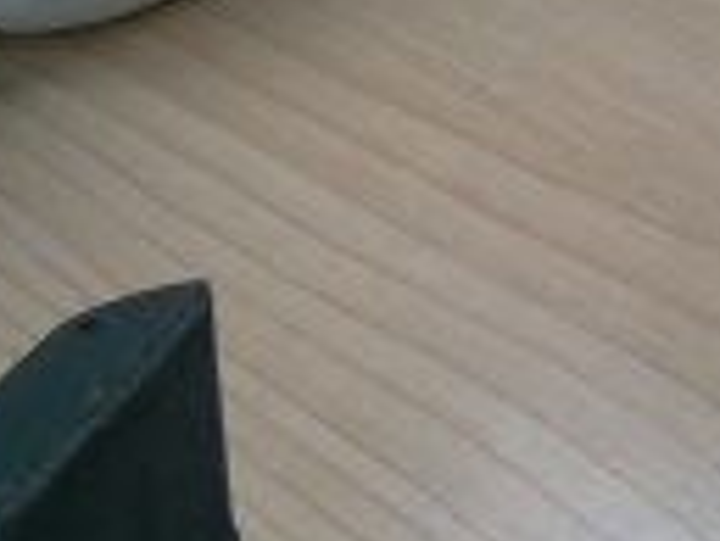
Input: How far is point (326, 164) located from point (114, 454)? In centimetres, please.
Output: 14 centimetres
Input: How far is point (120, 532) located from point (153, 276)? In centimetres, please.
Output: 13 centimetres
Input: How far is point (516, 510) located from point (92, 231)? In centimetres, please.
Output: 9 centimetres
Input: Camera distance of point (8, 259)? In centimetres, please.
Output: 22 centimetres
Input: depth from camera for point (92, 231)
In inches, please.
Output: 9 inches
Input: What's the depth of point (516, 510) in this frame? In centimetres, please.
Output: 17 centimetres
